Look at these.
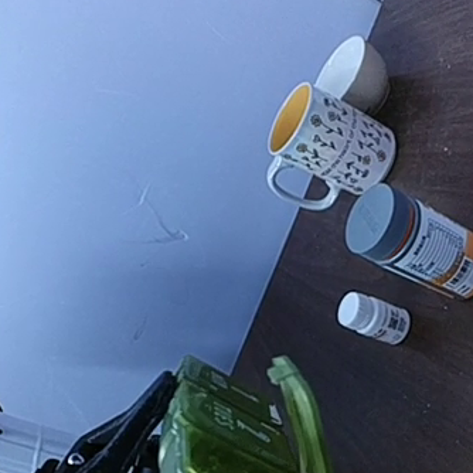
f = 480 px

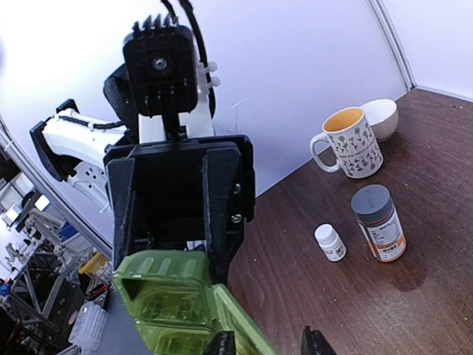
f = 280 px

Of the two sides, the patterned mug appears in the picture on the right.
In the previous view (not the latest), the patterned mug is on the right.
